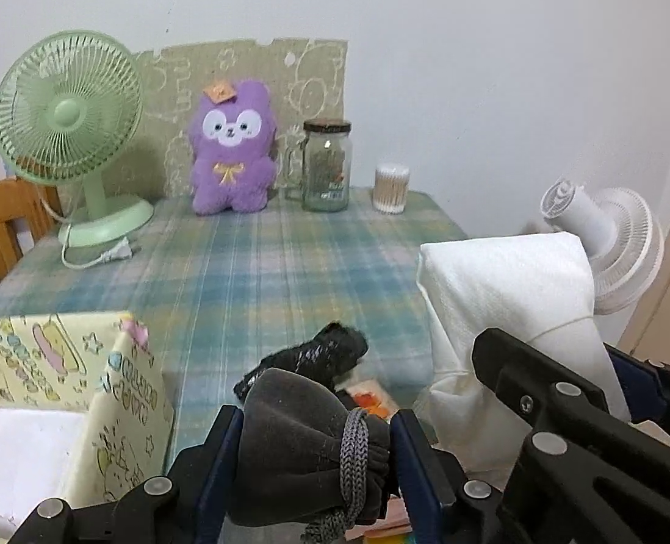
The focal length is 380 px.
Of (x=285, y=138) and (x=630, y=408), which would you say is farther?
(x=285, y=138)

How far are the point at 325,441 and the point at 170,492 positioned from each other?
0.051 metres

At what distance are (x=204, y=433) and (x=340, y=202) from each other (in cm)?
42.4

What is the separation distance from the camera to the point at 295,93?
592 mm

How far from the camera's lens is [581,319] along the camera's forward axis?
0.333ft

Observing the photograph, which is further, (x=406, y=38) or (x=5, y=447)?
(x=406, y=38)

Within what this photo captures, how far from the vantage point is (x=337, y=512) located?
0.094 metres

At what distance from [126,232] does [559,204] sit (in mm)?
743

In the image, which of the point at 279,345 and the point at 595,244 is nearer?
the point at 279,345

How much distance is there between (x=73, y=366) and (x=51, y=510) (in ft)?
0.595

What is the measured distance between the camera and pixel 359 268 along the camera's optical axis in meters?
0.440

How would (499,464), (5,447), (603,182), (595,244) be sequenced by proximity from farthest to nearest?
(603,182), (595,244), (5,447), (499,464)

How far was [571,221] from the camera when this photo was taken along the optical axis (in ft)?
1.942

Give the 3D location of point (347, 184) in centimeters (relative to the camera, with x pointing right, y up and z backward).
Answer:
(2.0, 13.7, -57.5)

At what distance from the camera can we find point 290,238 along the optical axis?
49.9 cm

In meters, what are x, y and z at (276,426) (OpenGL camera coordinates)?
(-0.017, -0.047, -0.106)

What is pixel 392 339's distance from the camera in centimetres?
33.5

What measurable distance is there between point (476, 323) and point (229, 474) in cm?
9.4

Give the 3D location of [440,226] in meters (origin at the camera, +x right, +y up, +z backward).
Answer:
(0.165, 0.073, -0.570)

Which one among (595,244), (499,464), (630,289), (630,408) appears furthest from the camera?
(595,244)

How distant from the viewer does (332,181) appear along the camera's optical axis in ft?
1.845

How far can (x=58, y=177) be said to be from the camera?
1.299 ft

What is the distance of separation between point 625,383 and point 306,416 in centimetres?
10.7
